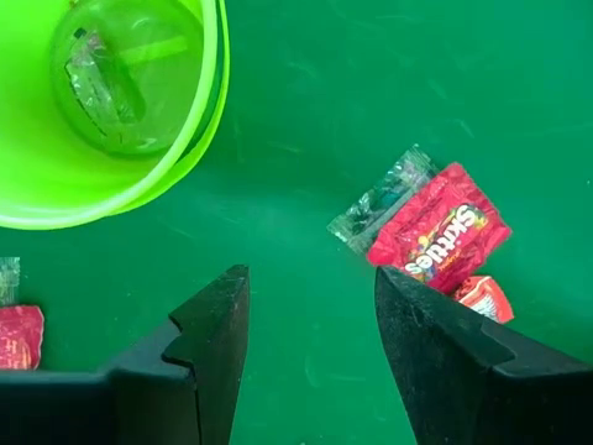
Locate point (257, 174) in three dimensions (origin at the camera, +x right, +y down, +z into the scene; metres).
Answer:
(-0.026, -0.032, 0.267)

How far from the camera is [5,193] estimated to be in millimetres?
167

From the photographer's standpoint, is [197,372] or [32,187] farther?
[32,187]

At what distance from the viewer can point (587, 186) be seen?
0.27m

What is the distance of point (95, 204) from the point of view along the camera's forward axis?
15.6cm

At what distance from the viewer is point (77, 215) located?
0.497ft

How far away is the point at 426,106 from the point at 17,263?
0.30m

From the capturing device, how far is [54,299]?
0.28m

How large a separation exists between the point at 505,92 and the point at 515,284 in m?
0.13

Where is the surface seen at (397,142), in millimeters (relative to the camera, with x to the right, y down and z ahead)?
(66, -52, 264)

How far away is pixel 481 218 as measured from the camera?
0.27m

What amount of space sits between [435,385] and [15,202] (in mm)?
172

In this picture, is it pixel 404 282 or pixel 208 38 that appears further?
pixel 208 38

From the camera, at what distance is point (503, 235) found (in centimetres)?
27.7

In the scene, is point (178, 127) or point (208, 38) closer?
point (208, 38)

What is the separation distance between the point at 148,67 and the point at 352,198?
0.15 meters

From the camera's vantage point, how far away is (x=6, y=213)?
154 mm
